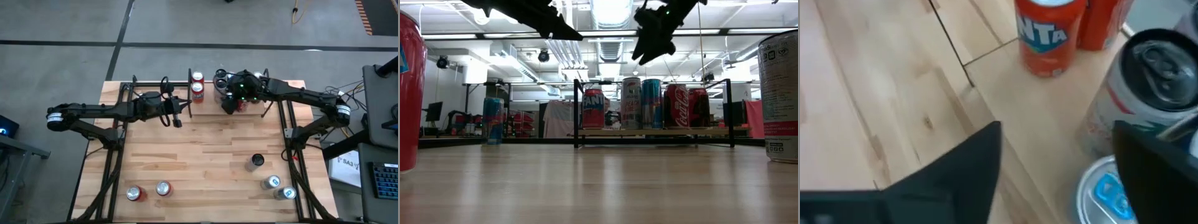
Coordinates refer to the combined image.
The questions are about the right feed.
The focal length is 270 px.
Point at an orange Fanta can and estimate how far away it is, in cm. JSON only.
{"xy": [1051, 17], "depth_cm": 21.8}
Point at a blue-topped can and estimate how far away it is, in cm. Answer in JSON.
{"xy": [1105, 189], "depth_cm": 14.7}
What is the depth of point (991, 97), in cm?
31.2
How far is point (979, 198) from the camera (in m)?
0.08
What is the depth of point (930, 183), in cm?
5.9
